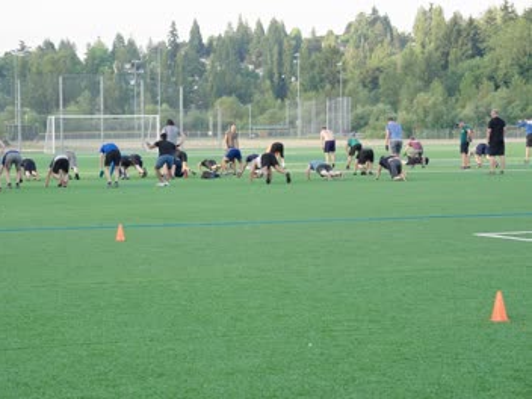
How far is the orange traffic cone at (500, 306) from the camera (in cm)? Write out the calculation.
Opposite edges: (499, 290), (499, 322)
Physical size ≈ 23.0 cm
Apparent size = 322 - 290 = 32 px
Focal length ≈ 1090 px
Depth = focal length * physical size / apparent size = 1090 * 23.0 / 32 = 783.4 cm
